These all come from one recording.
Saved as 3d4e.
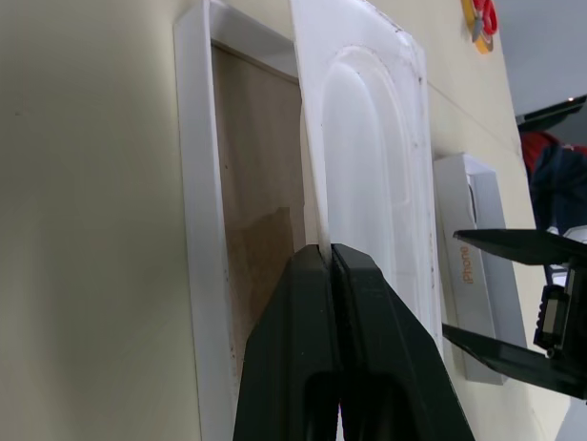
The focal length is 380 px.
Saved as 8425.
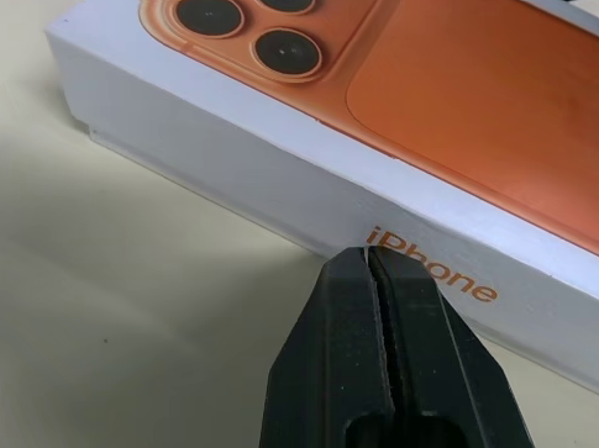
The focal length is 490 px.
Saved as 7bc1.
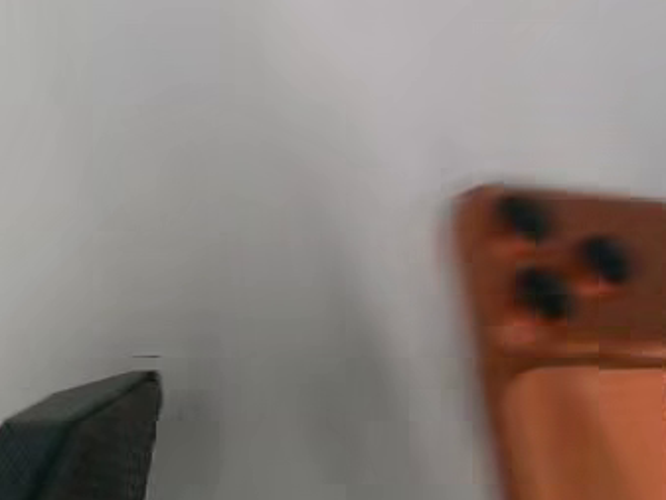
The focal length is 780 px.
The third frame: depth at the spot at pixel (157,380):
10.2 cm
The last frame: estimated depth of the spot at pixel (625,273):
17.4 cm
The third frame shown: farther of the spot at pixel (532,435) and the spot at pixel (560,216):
The spot at pixel (560,216)
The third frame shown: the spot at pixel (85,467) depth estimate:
7.3 cm
